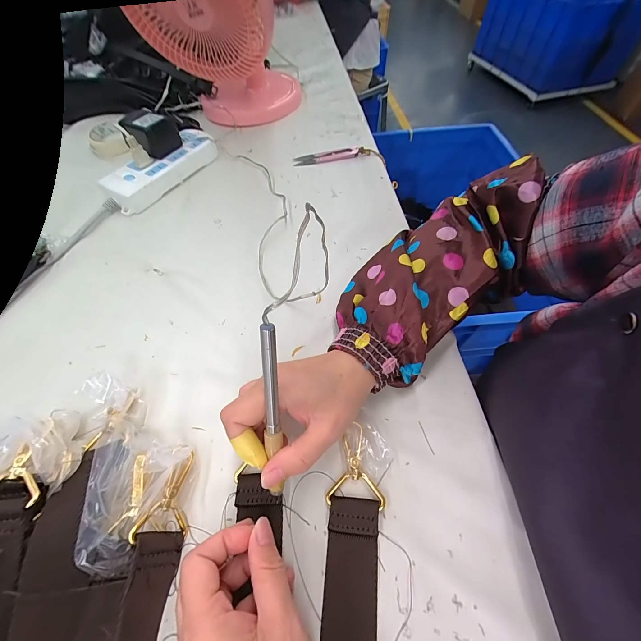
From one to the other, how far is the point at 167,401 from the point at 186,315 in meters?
0.096

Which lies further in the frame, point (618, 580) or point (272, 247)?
point (272, 247)

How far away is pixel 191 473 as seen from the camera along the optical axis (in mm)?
234

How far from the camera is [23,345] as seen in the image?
0.315m

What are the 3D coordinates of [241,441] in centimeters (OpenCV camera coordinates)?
(-5.0, 7.7, 19.1)

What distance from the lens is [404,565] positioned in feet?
0.668

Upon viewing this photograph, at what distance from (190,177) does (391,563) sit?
542 millimetres

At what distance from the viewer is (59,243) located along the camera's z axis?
40.0 cm

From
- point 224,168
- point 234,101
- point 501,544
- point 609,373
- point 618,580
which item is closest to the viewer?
point 618,580

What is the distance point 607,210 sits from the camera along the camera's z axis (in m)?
0.205

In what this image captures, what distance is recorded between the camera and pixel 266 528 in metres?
0.194

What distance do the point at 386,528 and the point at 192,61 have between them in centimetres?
69.8

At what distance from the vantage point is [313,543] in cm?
21.4

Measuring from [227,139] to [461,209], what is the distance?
0.440 m

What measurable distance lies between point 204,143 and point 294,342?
38.4 centimetres

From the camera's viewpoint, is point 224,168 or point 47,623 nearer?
point 47,623

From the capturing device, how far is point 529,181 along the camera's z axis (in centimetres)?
24.2

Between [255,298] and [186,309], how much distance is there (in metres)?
0.077

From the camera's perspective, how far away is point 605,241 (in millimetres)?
200

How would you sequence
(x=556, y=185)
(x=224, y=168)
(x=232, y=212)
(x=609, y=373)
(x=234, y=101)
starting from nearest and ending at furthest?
(x=609, y=373), (x=556, y=185), (x=232, y=212), (x=224, y=168), (x=234, y=101)

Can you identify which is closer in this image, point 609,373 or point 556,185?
point 609,373

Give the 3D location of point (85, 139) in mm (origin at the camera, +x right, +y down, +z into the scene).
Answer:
(-406, -313, 516)

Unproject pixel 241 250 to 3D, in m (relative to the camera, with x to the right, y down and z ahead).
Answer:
(-0.101, -0.089, 0.381)
